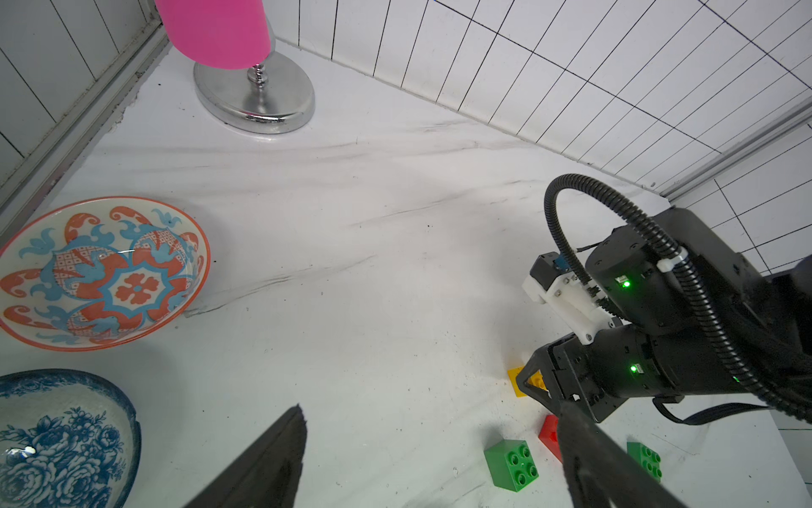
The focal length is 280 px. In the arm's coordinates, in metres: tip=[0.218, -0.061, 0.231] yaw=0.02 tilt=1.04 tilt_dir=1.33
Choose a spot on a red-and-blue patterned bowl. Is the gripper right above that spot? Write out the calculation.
Red-and-blue patterned bowl: at (105, 267)
Going straight down, the gripper lands at: (328, 425)
Gap right in the picture: about -0.205 m
Gap up in the picture: about 0.113 m
Picture right, in the arm's axes = (cos(yaw), sin(yaw)) = (cos(0.02), sin(0.02)) = (1.000, 0.020)
Picture up, in the arm's axes = (-sin(yaw), cos(yaw)) = (-0.020, 1.000)
Move = gap right * picture right + gap up * picture up = -0.205 * (1.000, 0.020) + 0.113 * (-0.020, 1.000) = (-0.207, 0.109) m
Target = tip + move = (0.218, -0.061) + (-0.207, 0.109) = (0.011, 0.048) m
Distance to move = sqrt((-0.207)^2 + 0.109^2) = 0.234 m
Lined up (within 0.02 m)? 0.234 >= 0.02, so no
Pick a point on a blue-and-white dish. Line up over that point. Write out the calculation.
Blue-and-white dish: at (91, 418)
Going straight down, the gripper lands at: (328, 425)
Gap right in the picture: about -0.168 m
Gap up in the picture: about 0.005 m
Picture right, in the arm's axes = (cos(yaw), sin(yaw)) = (cos(0.02), sin(0.02)) = (1.000, 0.020)
Picture up, in the arm's axes = (-sin(yaw), cos(yaw)) = (-0.020, 1.000)
Move = gap right * picture right + gap up * picture up = -0.168 * (1.000, 0.020) + 0.005 * (-0.020, 1.000) = (-0.168, 0.002) m
Target = tip + move = (0.218, -0.061) + (-0.168, 0.002) = (0.050, -0.059) m
Distance to move = sqrt((-0.168)^2 + 0.002^2) = 0.168 m
Already lined up (within 0.02 m)? 0.168 >= 0.02, so no
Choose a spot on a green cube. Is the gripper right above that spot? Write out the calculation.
Green cube: at (506, 479)
Going straight down, the gripper lands at: (328, 425)
Gap right in the picture: about 0.178 m
Gap up in the picture: about -0.045 m
Picture right, in the arm's axes = (cos(yaw), sin(yaw)) = (cos(0.02), sin(0.02)) = (1.000, 0.020)
Picture up, in the arm's axes = (-sin(yaw), cos(yaw)) = (-0.020, 1.000)
Move = gap right * picture right + gap up * picture up = 0.178 * (1.000, 0.020) + (-0.045) * (-0.020, 1.000) = (0.179, -0.041) m
Target = tip + move = (0.218, -0.061) + (0.179, -0.041) = (0.397, -0.102) m
Distance to move = sqrt(0.179^2 + (-0.041)^2) = 0.184 m
Lined up (within 0.02 m)? 0.184 >= 0.02, so no
